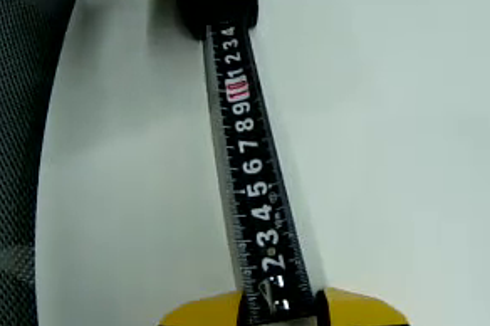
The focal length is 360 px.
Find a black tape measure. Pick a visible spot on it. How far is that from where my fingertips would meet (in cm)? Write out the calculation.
Where the fingertips would meet: at (296, 287), depth ≈ 12.5 cm
Black tape measure: at (264, 237), depth ≈ 12.1 cm
Ahead = object depth - fingertip depth = 12.1 - 12.5 = -0.4 cm
Right of the fingertips ≈ -1.2 cm
Down from the fingertips ≈ -2.2 cm
Straight-line distance = √(ahead² + right² + down²) = √((-0.4)² + (-1.2)² + (-2.2)²) = 2.5 cm
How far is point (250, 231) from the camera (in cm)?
12.3
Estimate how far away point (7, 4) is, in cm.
19.4
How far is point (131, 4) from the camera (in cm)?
22.3
